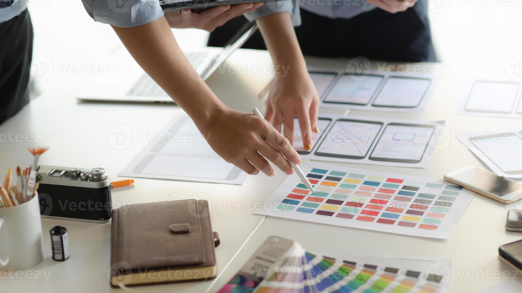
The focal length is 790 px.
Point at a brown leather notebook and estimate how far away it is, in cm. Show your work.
Pixel: (162, 243)
Edges: (111, 250), (217, 234)
Apparent size = √((217 − 111)² + (250 − 234)²) = 107 px
Actual size ≈ 13.2 cm
Distance = focal length × actual size / apparent size = 790 × 13.2 / 107 = 97.5 cm
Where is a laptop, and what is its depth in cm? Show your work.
Pixel: (146, 86)
Edges: (81, 100), (256, 28)
Apparent size = √((256 − 81)² + (100 − 28)²) = 189 px
Actual size ≈ 35.6 cm
Distance = focal length × actual size / apparent size = 790 × 35.6 / 189 = 148.8 cm
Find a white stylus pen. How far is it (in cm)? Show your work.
Pixel: (293, 165)
Edges: (254, 108), (314, 193)
Apparent size = √((314 − 254)² + (193 − 108)²) = 104 px
Actual size ≈ 14.5 cm
Distance = focal length × actual size / apparent size = 790 × 14.5 / 104 = 110.1 cm
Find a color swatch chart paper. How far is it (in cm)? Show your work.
Pixel: (371, 201)
Edges: (270, 195), (465, 208)
Apparent size = √((465 − 270)² + (208 − 195)²) = 195 px
Actual size ≈ 26.9 cm
Distance = focal length × actual size / apparent size = 790 × 26.9 / 195 = 109.0 cm
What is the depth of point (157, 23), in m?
1.07
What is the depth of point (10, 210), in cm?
94.5
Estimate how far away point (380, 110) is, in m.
1.34
